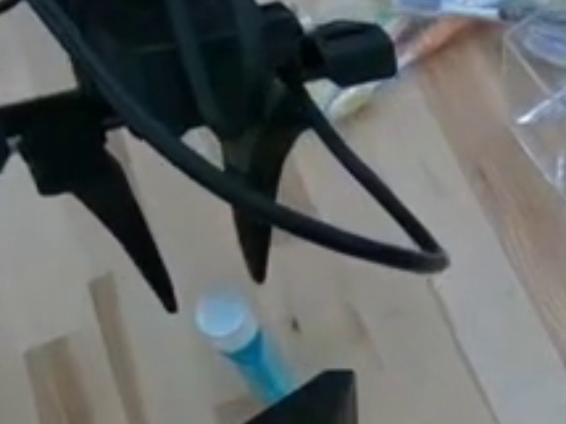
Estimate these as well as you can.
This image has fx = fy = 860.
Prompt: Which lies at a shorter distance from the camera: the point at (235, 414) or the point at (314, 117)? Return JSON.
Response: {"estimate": "point at (314, 117)"}

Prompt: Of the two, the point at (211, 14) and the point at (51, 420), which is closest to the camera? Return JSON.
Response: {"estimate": "point at (211, 14)"}

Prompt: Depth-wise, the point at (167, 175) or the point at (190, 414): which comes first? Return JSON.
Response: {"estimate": "point at (190, 414)"}

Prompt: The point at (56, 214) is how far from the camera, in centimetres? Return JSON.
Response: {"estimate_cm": 54.1}

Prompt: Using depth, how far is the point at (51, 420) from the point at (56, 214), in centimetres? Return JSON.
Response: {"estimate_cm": 12.5}

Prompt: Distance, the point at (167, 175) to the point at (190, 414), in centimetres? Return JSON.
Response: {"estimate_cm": 15.0}

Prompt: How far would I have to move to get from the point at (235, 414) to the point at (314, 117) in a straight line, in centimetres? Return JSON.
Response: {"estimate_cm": 18.5}

